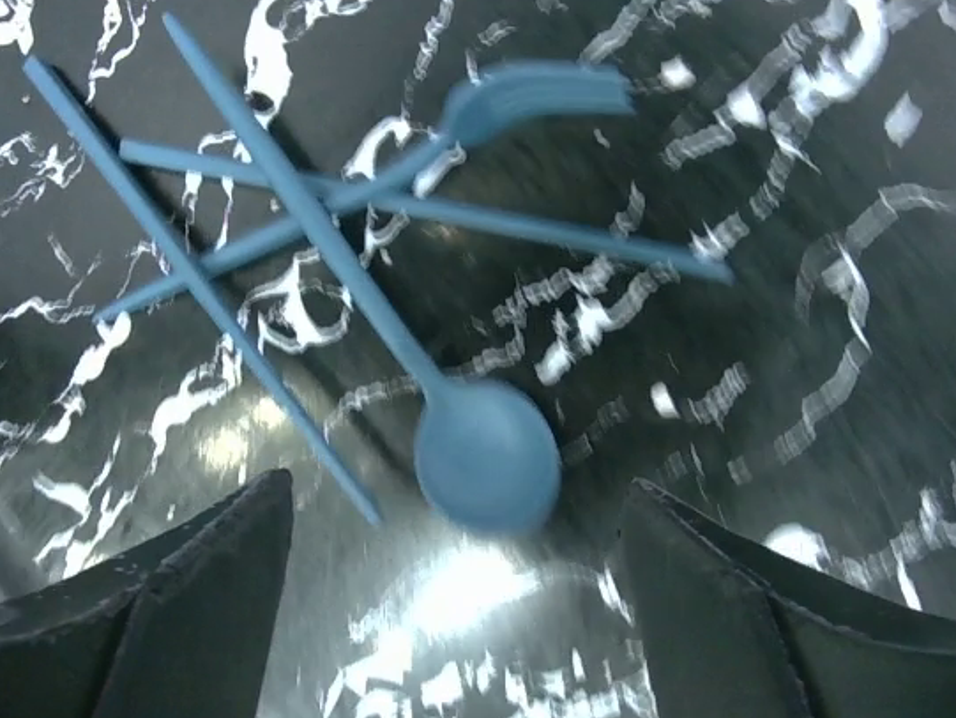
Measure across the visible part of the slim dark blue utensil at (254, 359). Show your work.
Real size ≈ 18.6 cm
Edge pixels: (29, 57), (377, 523)
Apparent size = √((377 − 29)² + (523 − 57)²) = 582 px
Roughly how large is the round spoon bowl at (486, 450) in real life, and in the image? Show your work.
Real size ≈ 4.3 cm
Edge pixels: (488, 381), (488, 531)
Apparent size = 531 − 381 = 150 px
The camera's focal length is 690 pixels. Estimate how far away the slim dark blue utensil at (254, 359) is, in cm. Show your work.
Depth = focal length × real size ÷ apparent size = 690 × 18.6 ÷ 582 = 22.1 cm
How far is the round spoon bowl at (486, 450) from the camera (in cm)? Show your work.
Depth = focal length × real size ÷ apparent size = 690 × 4.3 ÷ 150 = 19.8 cm
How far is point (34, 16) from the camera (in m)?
0.225
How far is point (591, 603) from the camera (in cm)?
20.5
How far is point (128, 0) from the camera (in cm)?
21.8
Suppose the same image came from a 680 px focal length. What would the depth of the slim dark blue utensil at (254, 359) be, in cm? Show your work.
Depth = focal length × real size ÷ apparent size = 680 × 18.6 ÷ 582 = 21.7 cm
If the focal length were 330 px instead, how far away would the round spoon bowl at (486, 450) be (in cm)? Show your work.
Depth = focal length × real size ÷ apparent size = 330 × 4.3 ÷ 150 = 9.5 cm
